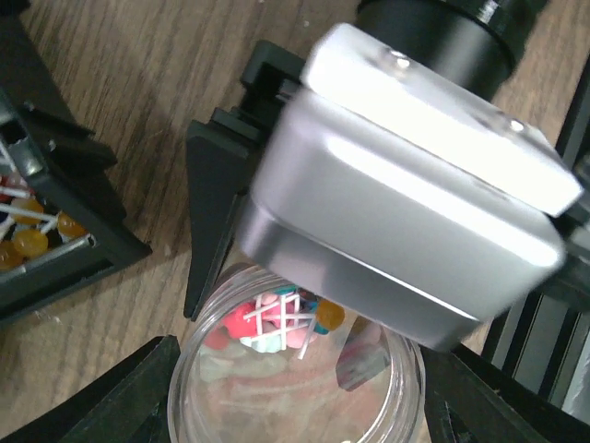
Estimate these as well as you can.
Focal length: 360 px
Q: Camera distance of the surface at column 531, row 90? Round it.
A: 22 cm.
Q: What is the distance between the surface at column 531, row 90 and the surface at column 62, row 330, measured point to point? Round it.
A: 31 cm.
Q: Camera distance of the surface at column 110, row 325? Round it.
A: 20 cm.
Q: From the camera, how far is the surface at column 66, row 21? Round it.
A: 19 cm.
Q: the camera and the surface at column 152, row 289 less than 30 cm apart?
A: Yep.
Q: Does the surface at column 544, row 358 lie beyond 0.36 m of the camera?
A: Nope.
